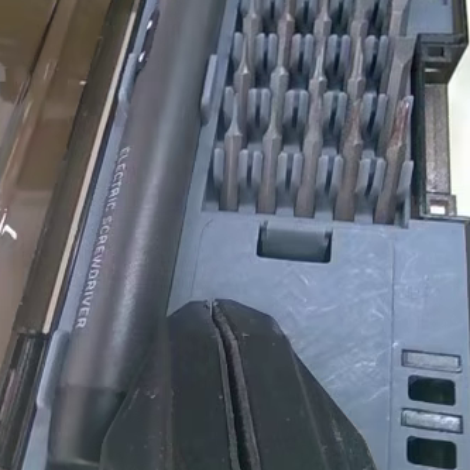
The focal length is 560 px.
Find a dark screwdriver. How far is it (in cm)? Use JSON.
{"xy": [131, 218], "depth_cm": 10.6}
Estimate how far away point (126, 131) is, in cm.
11.6
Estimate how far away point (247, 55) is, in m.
0.126
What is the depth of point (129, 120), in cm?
11.7
